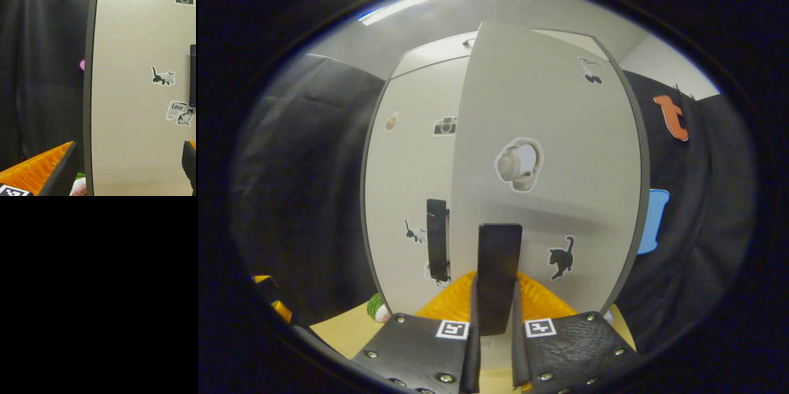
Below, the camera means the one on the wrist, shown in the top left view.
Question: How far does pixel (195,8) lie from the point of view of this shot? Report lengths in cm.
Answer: 39.2 cm

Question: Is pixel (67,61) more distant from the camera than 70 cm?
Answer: yes

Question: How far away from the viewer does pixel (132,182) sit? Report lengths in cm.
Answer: 46.8 cm

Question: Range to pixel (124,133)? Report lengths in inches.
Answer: 17.7 in

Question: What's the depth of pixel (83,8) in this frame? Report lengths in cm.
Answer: 84.6 cm

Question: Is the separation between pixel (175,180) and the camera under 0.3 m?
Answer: no

